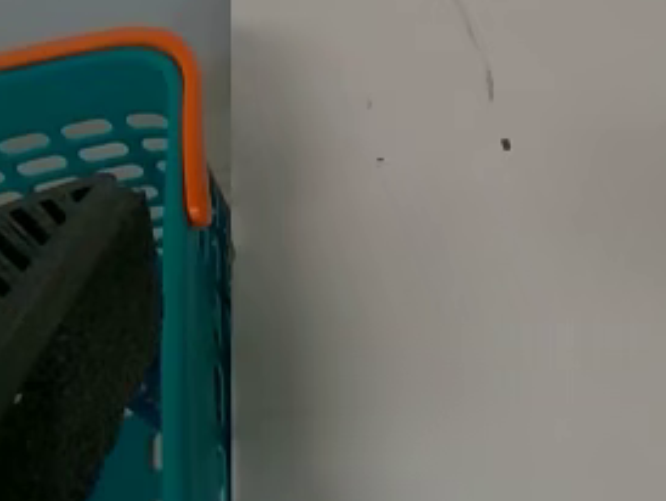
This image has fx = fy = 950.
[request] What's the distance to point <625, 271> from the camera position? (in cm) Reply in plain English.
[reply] Point <625, 271> has a depth from the camera of 38.0 cm.
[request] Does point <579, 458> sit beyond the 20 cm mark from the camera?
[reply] yes
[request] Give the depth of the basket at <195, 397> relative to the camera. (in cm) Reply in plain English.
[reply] Judging by eye, the basket at <195, 397> is 34.9 cm from the camera.
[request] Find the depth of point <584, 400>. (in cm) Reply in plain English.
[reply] The camera sees point <584, 400> at a depth of 36.3 cm.
